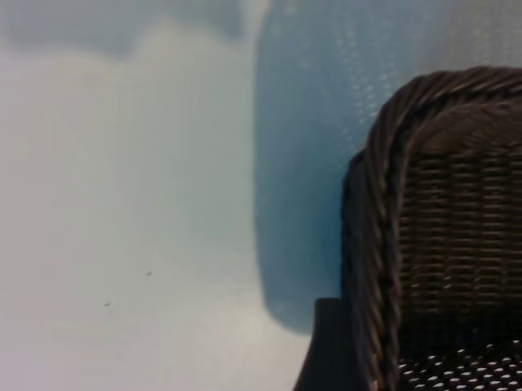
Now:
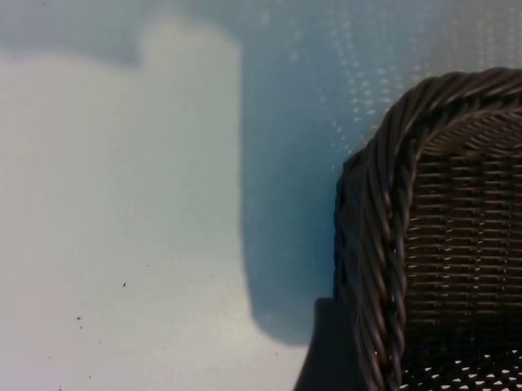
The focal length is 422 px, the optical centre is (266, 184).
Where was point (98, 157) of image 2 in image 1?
[125, 154]
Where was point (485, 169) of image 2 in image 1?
[483, 166]
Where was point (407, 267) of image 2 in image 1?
[409, 257]
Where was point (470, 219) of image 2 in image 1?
[469, 213]
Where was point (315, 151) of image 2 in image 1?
[321, 149]
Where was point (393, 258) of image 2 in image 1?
[389, 238]
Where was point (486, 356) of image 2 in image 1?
[489, 345]
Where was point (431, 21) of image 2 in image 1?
[427, 29]
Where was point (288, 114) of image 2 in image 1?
[296, 115]
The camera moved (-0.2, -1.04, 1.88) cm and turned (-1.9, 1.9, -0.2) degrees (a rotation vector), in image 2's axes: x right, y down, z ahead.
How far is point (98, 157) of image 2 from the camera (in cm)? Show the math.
Match in image 1: (125, 154)
Lens distortion: small
Corrected for the turn = (125, 154) rotated by (1.9, -1.9, 0.2) degrees = (109, 139)
Disparity in y = 139 - 157 = -18 px
Pixels from centre = 139 - 184 = -45 px
Depth = (focal length * move down - pixels from centre * move ahead) / disparity = (422 * (-1.04) - (-45) * 1.88) / (-18) = (-438.88 - (-84.6)) / (-18) = -354.28 / (-18) = 19.7 cm
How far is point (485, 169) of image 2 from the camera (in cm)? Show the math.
Match in image 1: (483, 166)
Lens distortion: small
Corrected for the turn = (483, 166) rotated by (1.9, -1.9, 0.2) degrees = (466, 153)
Disparity in x = 466 - 485 = -19 px
Pixels from centre = 466 - 266 = 200 px
Depth = (focal length * move right - pixels from centre * move ahead) / disparity = (422 * (-0.2) - 200 * 1.88) / (-19) = (-84.4 - 376) / (-19) = -460.4 / (-19) = 24.2 cm
